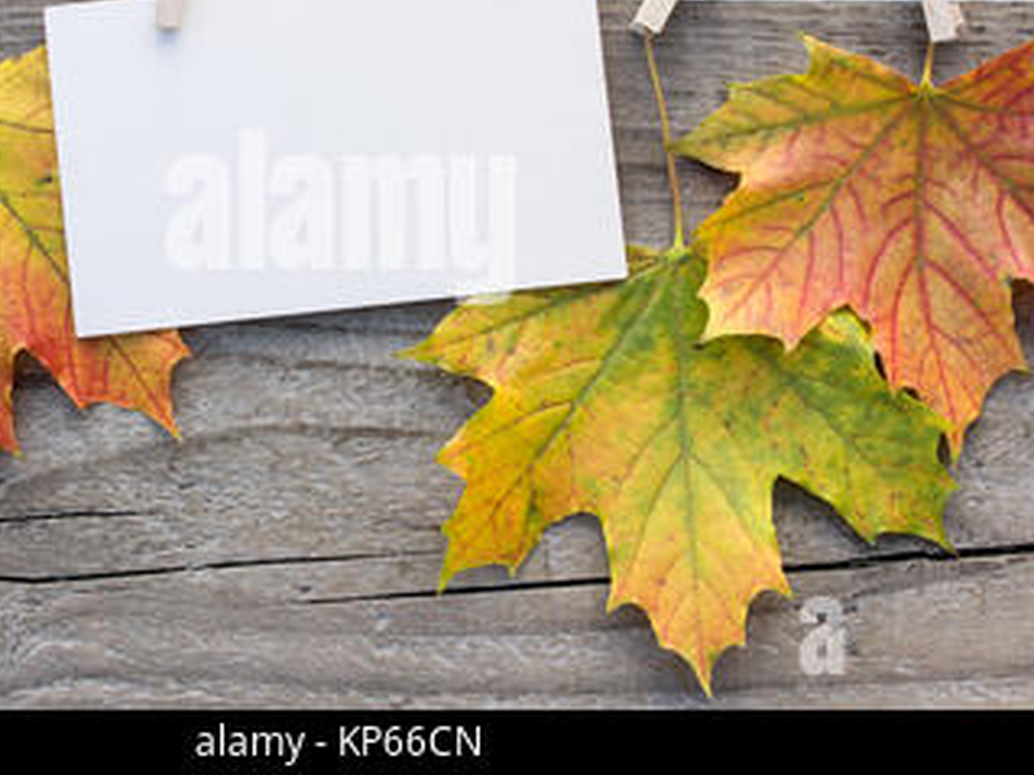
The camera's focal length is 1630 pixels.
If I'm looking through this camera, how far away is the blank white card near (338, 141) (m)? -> The depth is 0.319 meters.
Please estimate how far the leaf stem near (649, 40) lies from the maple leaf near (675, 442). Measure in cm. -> They're about 8.0 centimeters apart.
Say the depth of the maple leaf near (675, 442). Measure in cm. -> Somewhere near 31.8 centimeters.
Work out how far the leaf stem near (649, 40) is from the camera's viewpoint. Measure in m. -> Around 0.325 meters.
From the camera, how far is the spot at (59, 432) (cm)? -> The depth is 32.7 centimeters.
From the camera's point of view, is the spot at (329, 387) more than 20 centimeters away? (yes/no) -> yes
